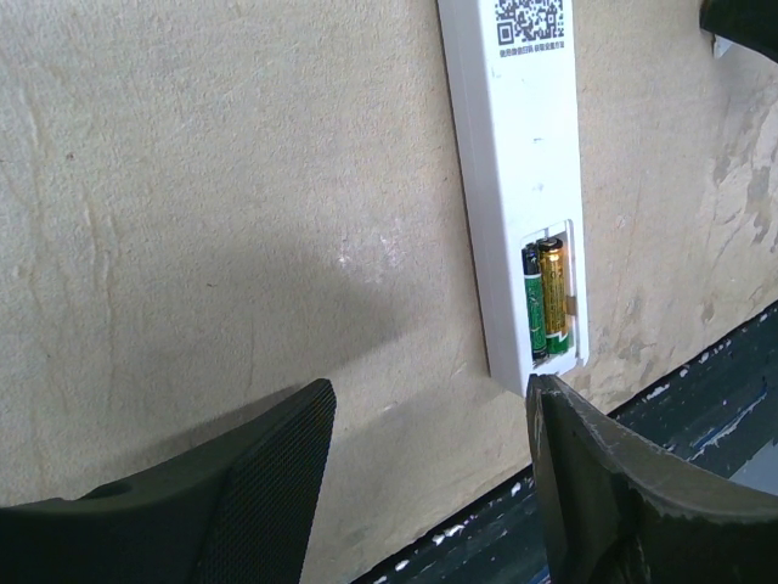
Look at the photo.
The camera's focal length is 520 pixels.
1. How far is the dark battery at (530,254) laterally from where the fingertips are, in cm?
Right by 2.9 centimetres.
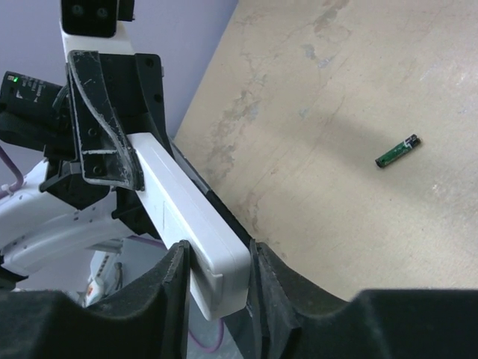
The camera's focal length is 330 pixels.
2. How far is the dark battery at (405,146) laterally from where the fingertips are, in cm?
Right by 17.1 centimetres.
